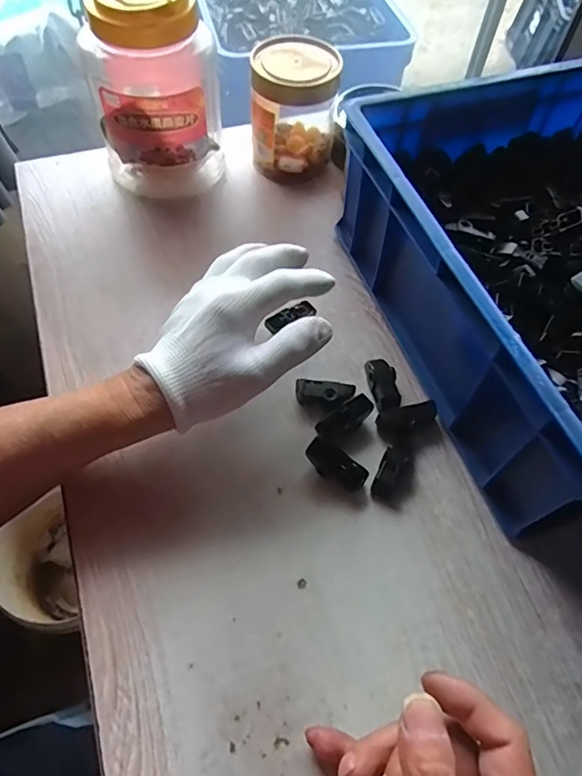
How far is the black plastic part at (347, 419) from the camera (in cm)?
38.8
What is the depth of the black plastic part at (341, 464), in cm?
37.3
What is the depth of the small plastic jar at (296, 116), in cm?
51.1
